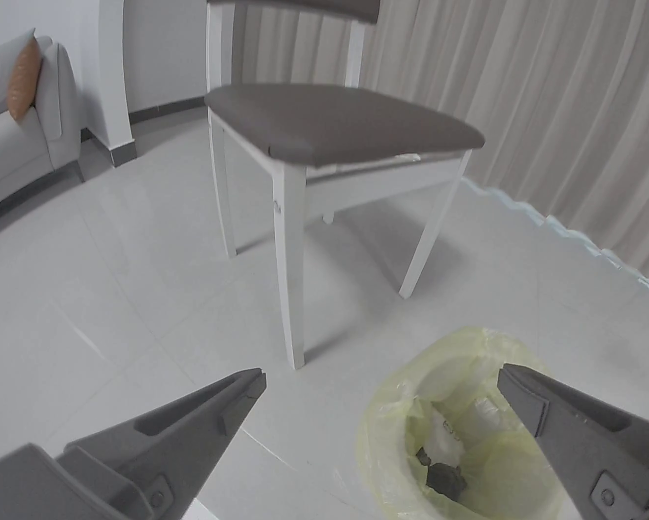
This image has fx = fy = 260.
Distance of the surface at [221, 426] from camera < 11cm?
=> Yes.
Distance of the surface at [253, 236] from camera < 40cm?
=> No.
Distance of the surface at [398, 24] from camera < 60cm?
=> No.
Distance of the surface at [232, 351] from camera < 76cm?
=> Yes.
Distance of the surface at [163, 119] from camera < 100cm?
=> No.
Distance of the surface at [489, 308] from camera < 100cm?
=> Yes.
